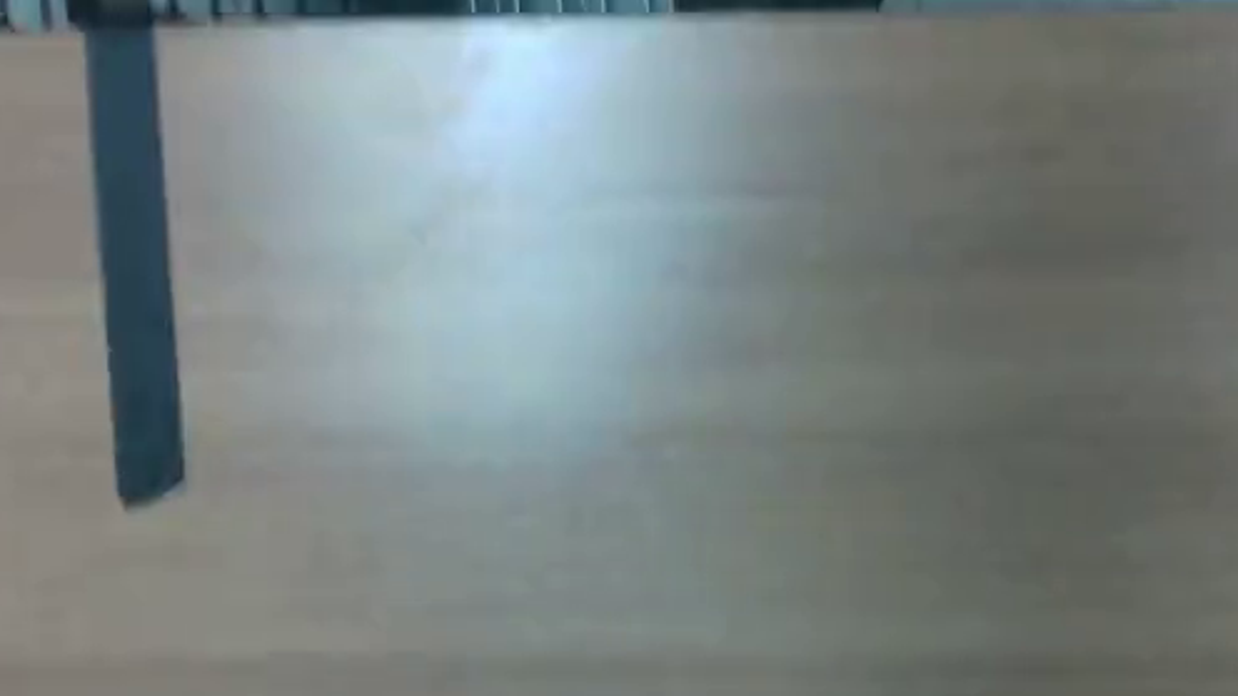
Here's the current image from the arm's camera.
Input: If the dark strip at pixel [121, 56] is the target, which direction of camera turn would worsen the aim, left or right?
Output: Right.
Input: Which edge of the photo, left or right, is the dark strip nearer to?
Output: Left.
